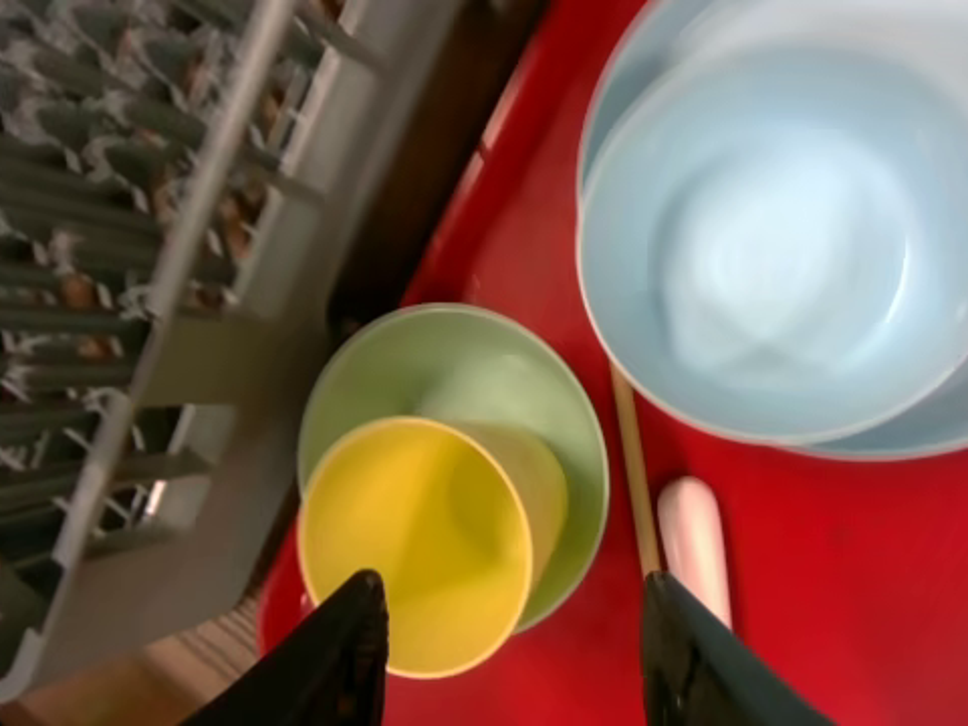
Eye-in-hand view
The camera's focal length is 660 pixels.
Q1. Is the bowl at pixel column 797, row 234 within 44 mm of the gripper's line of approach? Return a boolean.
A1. false

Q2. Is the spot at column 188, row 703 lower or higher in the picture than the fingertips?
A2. lower

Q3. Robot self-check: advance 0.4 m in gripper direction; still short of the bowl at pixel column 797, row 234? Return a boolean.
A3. false

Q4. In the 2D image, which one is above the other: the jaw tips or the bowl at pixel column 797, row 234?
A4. the bowl at pixel column 797, row 234

